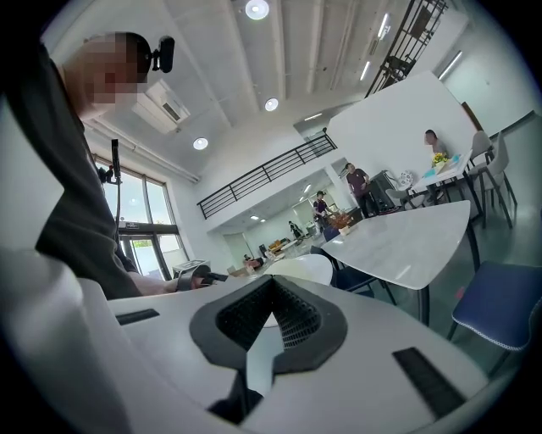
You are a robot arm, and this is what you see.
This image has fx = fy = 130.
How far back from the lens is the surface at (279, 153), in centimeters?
470.4cm.

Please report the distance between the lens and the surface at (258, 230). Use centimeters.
757.7cm.

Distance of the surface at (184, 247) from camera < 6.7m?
Yes.

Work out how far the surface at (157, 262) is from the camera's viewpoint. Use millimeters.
2387mm.

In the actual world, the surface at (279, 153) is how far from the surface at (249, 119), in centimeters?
221.1cm.

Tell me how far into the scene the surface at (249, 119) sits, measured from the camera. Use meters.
4.864m.

